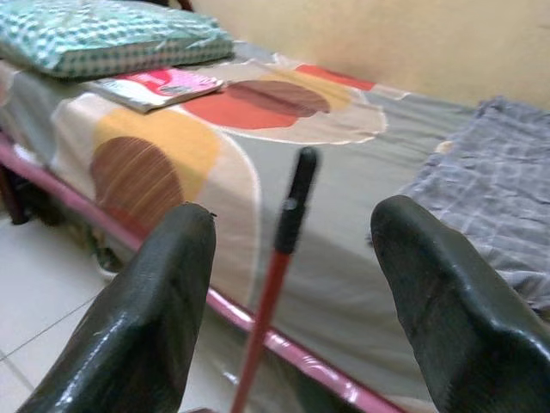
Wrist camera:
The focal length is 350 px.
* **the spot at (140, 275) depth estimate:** 63 mm
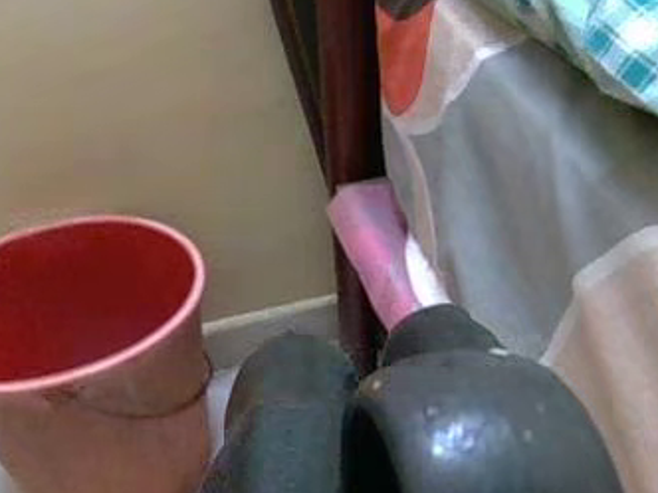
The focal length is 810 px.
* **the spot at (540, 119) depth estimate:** 466 mm
